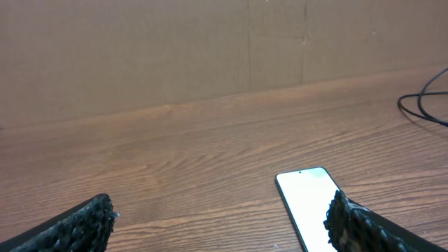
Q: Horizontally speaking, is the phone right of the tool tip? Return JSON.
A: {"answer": true}
